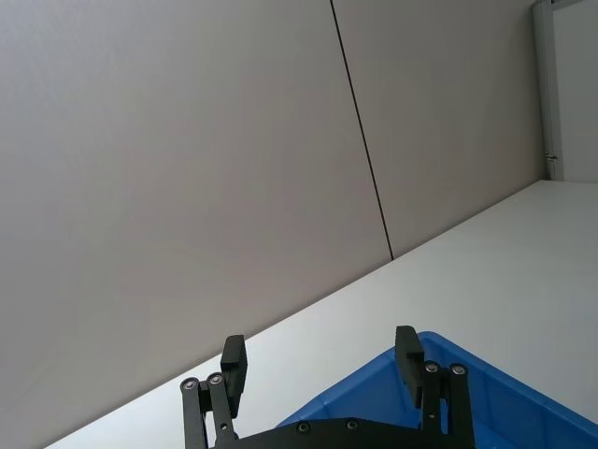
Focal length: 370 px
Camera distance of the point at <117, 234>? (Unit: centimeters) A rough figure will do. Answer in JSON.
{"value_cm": 45}
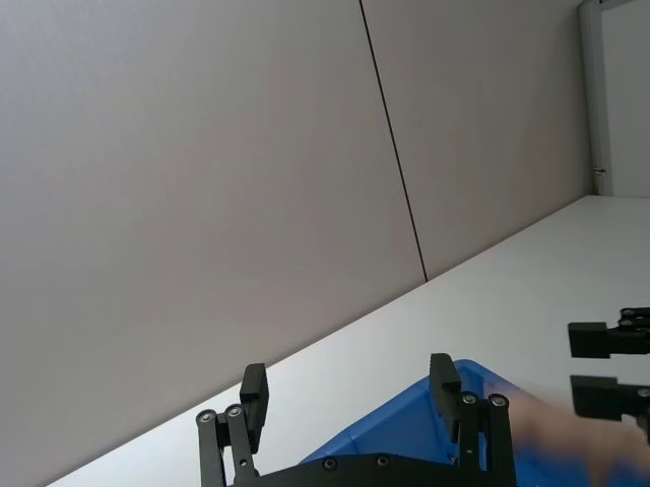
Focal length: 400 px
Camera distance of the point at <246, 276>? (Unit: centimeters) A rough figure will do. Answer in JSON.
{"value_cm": 51}
